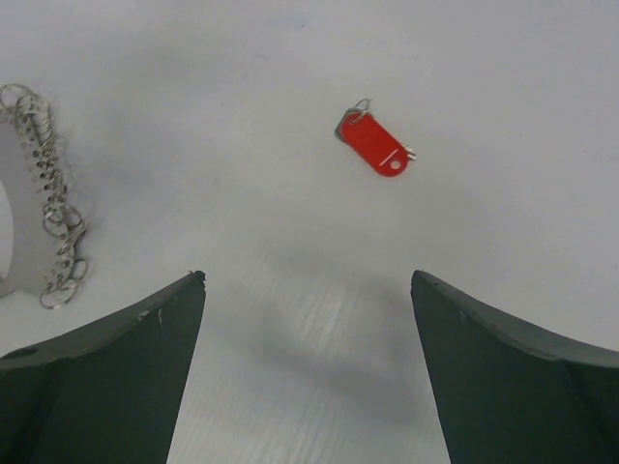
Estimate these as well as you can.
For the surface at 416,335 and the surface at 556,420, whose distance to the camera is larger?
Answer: The surface at 416,335.
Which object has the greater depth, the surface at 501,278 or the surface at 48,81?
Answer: The surface at 48,81.
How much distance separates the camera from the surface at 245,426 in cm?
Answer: 20.1 centimetres.
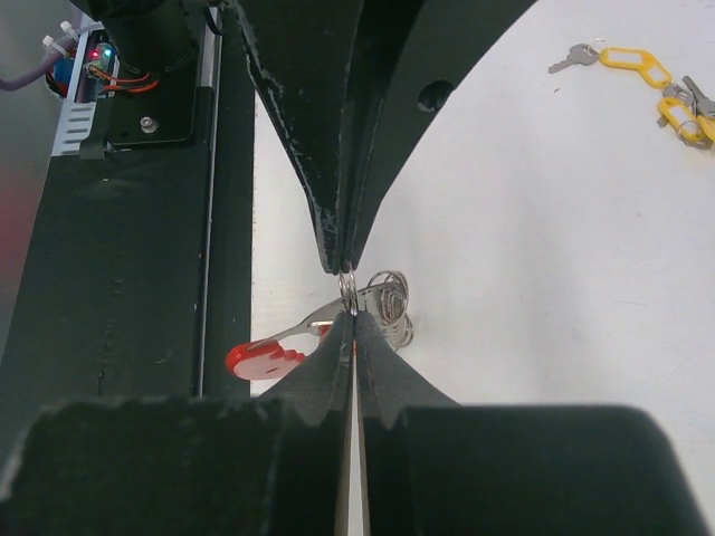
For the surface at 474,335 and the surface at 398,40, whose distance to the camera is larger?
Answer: The surface at 474,335.
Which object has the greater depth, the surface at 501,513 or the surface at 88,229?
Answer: The surface at 88,229.
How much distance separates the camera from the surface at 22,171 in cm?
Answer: 35.0 centimetres.
